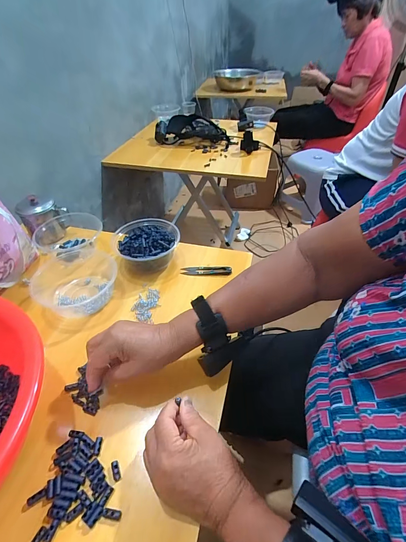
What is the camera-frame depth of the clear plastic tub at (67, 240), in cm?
61.5
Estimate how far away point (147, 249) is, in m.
0.534
